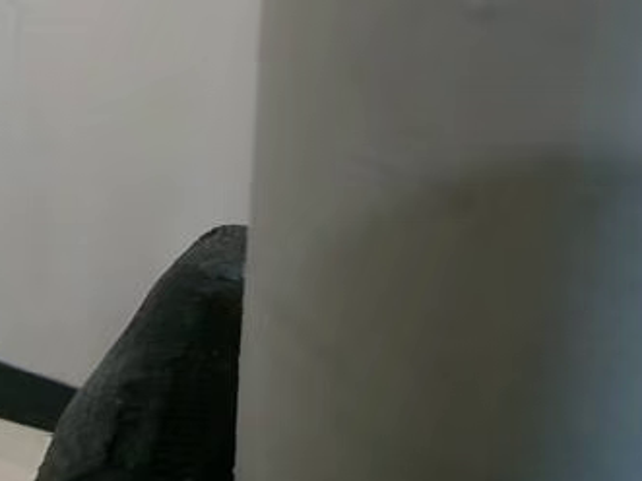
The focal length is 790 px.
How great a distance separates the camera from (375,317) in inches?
2.54

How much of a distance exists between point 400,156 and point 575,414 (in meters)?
0.025

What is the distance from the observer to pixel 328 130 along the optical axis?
0.206 ft

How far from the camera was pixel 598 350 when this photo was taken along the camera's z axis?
6.3cm

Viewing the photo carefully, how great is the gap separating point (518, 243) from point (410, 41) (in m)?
0.017

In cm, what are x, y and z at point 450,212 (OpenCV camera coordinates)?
(1.0, -0.2, 6.0)

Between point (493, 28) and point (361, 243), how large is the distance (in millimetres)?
20

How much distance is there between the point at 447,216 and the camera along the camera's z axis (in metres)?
0.061

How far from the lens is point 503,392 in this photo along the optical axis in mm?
64

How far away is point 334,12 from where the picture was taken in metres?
0.060

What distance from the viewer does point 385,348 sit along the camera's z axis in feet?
0.213

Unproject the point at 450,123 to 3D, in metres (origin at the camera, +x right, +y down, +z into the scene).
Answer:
(0.010, -0.009, 0.059)

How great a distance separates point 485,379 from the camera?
0.209ft

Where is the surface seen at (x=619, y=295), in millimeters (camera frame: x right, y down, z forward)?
(23, 4, 62)

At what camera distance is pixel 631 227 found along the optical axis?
6.0cm
